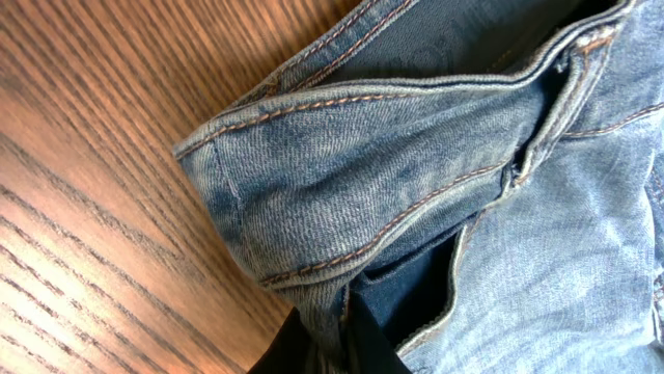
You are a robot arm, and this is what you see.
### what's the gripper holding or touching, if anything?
a bunched-up bit of denim

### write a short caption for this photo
a crumpled piece of blue denim clothing with orange-brown stitching lies on a wood-grain surface.

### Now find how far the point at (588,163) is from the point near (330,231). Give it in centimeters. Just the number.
15

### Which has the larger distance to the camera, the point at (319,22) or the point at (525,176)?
point at (525,176)

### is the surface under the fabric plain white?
no, it's brown with a dark wood grain.

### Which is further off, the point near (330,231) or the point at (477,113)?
point at (477,113)

